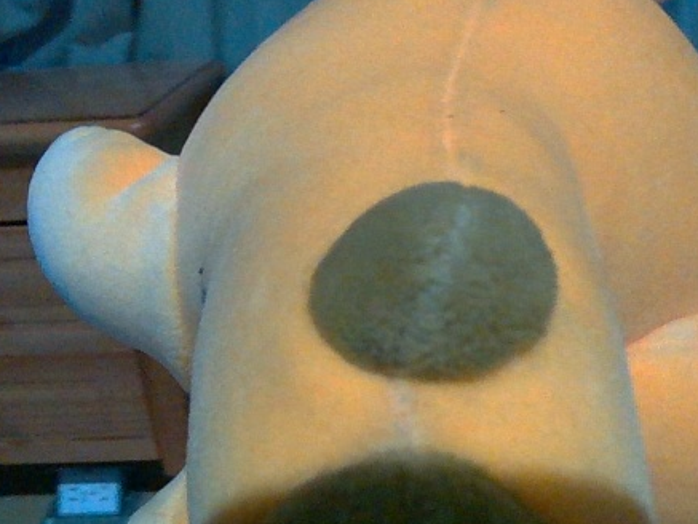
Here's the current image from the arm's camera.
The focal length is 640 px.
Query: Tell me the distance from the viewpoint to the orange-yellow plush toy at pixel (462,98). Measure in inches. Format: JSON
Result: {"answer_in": 3.1}
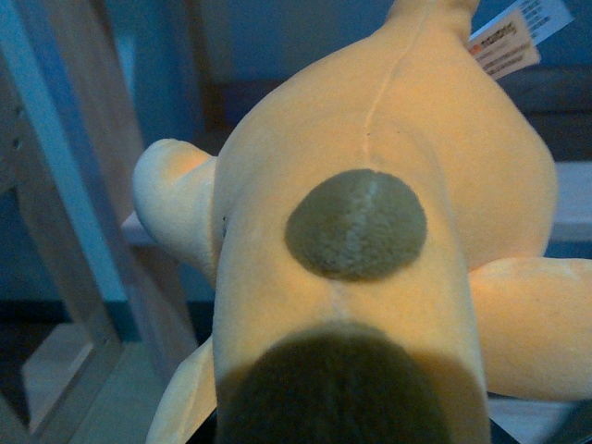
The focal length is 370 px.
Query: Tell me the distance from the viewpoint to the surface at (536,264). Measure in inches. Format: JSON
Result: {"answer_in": 3.8}
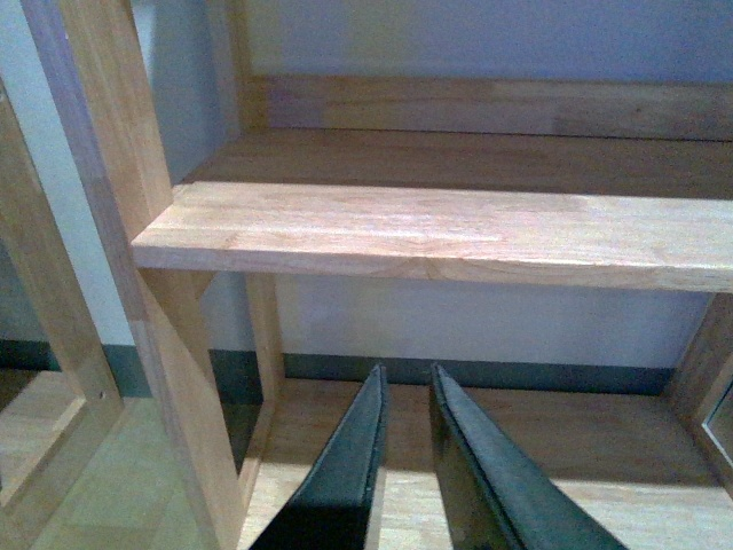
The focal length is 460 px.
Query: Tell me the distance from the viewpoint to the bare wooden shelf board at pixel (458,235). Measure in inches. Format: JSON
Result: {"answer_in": 11.5}
